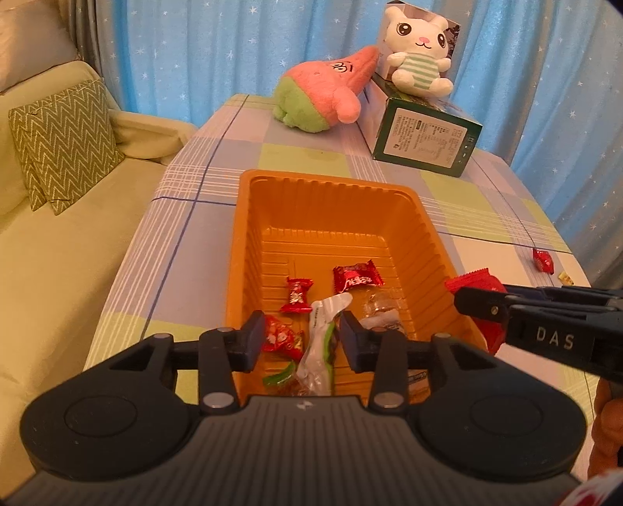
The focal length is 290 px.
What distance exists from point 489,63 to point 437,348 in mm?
927

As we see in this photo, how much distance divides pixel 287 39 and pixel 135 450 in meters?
0.910

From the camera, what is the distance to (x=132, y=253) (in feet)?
0.952

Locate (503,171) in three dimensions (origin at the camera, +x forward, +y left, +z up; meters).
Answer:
(0.633, -0.538, 0.201)

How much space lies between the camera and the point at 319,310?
0.850 feet

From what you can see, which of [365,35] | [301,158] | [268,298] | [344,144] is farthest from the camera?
[365,35]

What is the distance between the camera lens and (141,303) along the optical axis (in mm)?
252

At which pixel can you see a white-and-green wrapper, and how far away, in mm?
(321,342), 231 mm

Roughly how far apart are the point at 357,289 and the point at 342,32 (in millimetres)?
762

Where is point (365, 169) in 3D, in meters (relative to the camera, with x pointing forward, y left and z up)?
(0.478, -0.104, 0.131)

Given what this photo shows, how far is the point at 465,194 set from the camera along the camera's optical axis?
0.493 m

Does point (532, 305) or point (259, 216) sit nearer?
point (532, 305)

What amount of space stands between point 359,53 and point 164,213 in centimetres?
49.1

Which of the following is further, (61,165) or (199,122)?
(199,122)

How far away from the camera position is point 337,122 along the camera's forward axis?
20.20 inches

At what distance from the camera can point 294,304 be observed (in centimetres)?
26.7

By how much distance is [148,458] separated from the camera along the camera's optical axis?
0.038 metres

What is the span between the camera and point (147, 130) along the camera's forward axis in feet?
2.955
